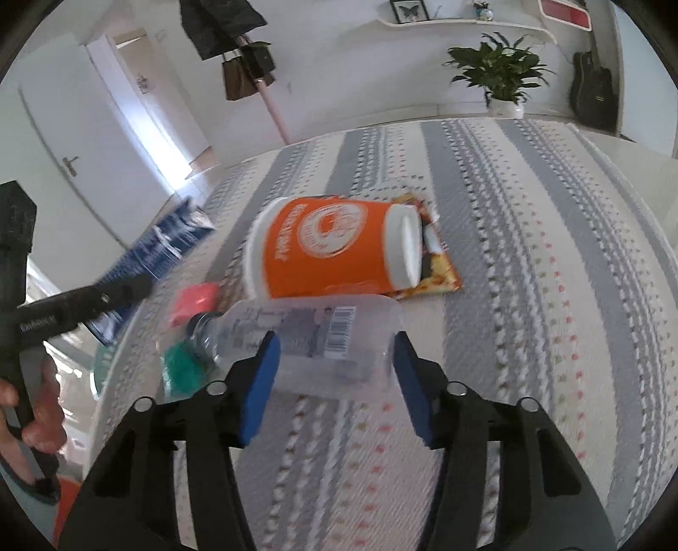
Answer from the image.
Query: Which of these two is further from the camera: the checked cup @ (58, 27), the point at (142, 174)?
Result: no checked cup visible
Query: Point to a snack wrapper.
Result: (437, 271)
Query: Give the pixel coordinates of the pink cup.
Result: not visible
Query: In this picture, how far from the camera is the pink scrap?
Result: around 23.0 cm
Query: What is the distance between the camera and the point at (373, 272)?
Result: around 15.0 cm
Query: distance camera the point at (350, 270)
Result: around 15.4 cm
